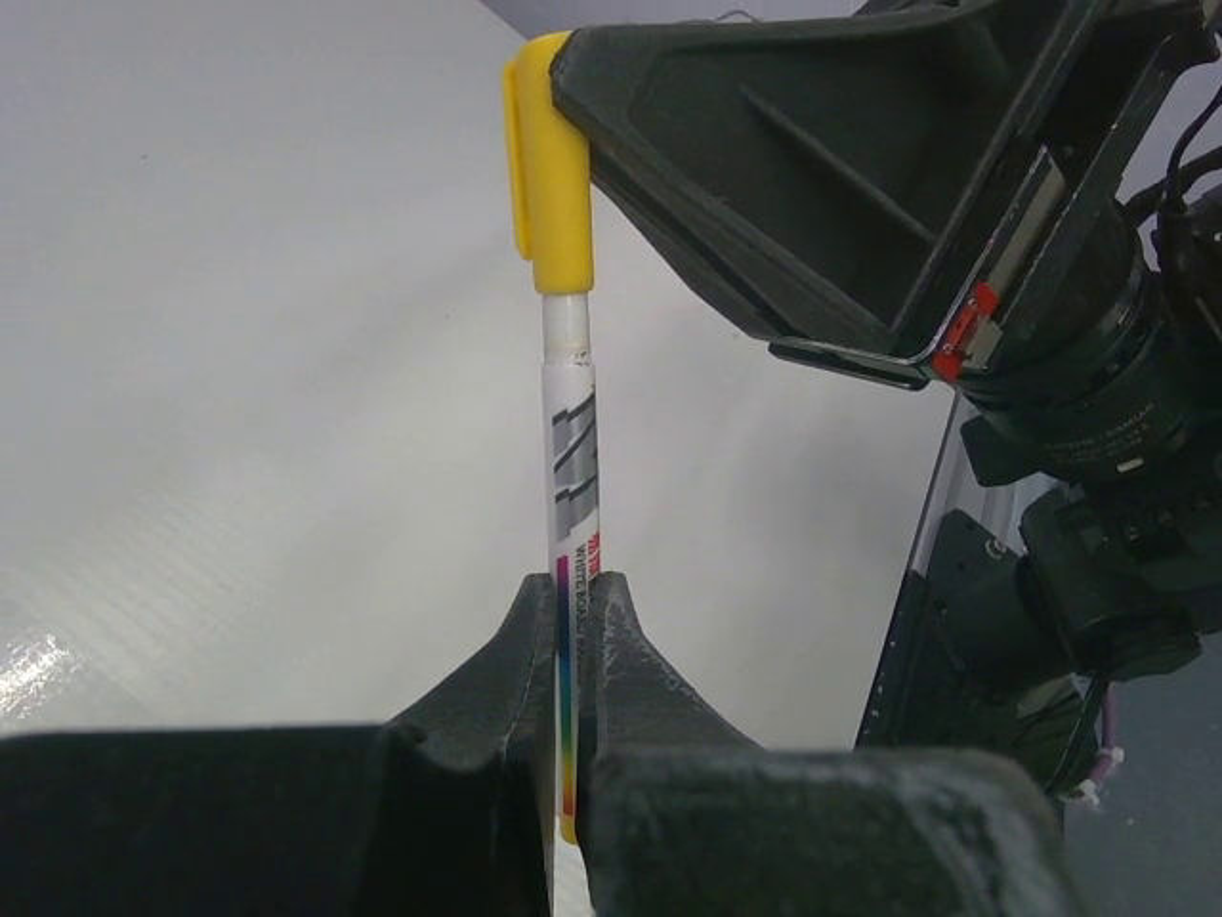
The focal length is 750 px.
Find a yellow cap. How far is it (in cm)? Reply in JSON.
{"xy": [548, 151], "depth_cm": 12.5}
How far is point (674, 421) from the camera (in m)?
0.433
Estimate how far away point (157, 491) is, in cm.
28.0
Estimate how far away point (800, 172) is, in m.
0.139
